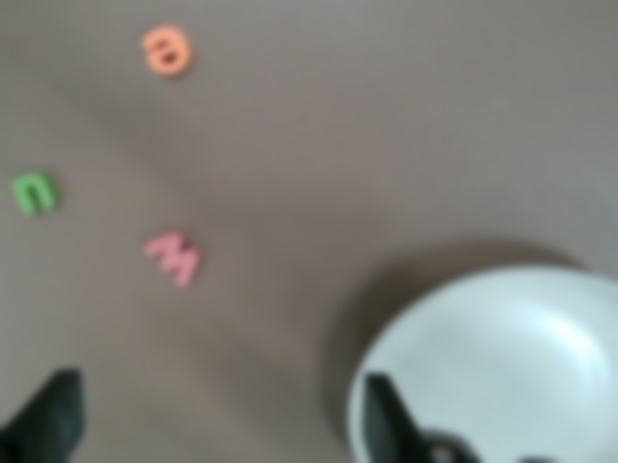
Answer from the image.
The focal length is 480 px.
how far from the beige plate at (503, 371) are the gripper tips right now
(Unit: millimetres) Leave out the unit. 218
